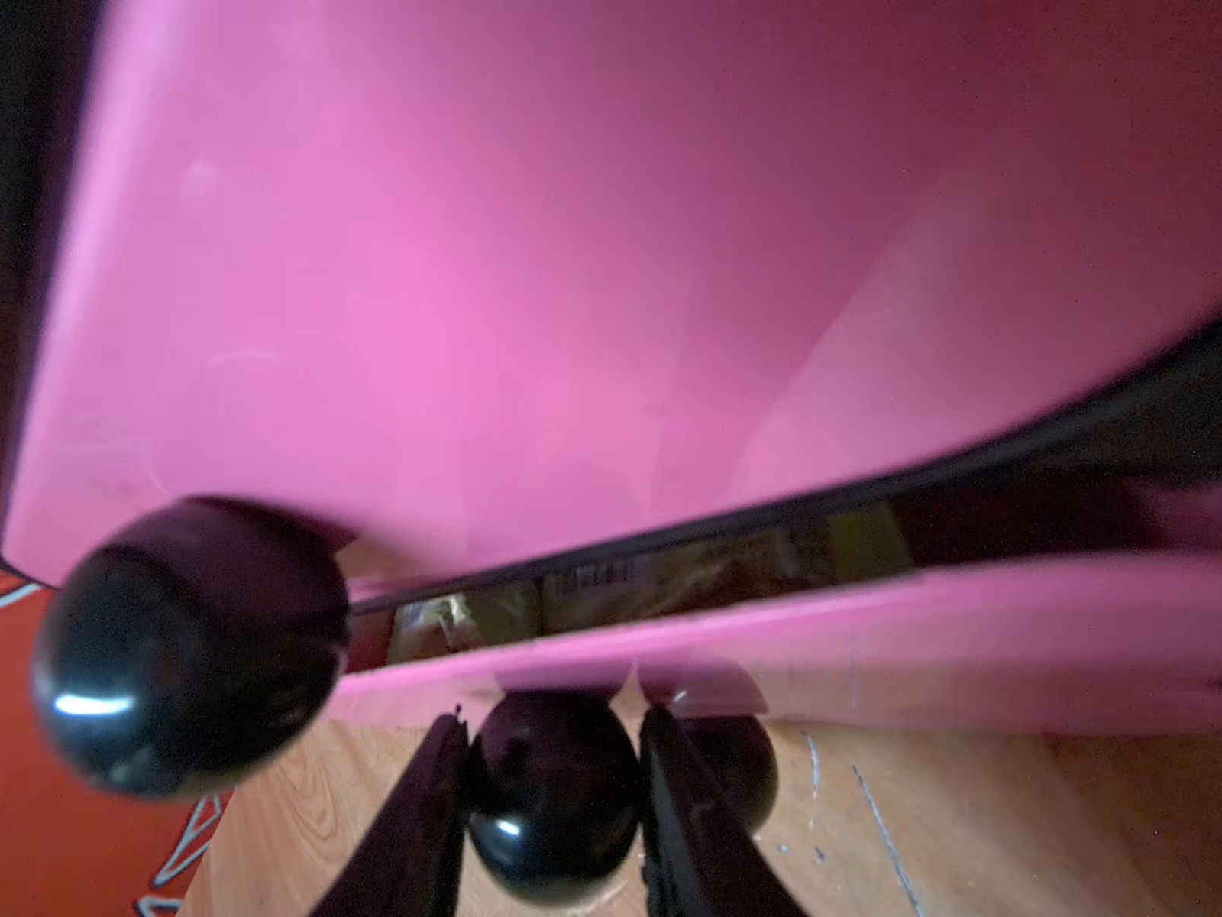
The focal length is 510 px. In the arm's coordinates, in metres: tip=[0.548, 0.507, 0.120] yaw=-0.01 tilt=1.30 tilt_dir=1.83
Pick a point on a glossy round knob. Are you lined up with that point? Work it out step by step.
Glossy round knob: pixel (551, 801)
Spot straight below the gripper: (554, 741)
Error right in the picture ≈ 0.011 m
Error up in the picture ≈ -0.012 m
Picture right, in the arm's axes = (cos(yaw), sin(yaw)) = (cos(-0.01), sin(-0.01)) = (1.000, -0.010)
Picture up, in the arm's axes = (-sin(yaw), cos(yaw)) = (0.010, 1.000)
Move = error right × picture right + error up × picture up = 0.011 × (1.000, -0.010) + (-0.012) × (0.010, 1.000) = (0.011, -0.012) m
New position = tip + move = (0.548, 0.507) + (0.011, -0.012) = (0.559, 0.495) m
Distance to move = √(0.011² + (-0.012)²) = 0.016 m
Lined up (within 0.02 m)? 0.016 < 0.02, so yes
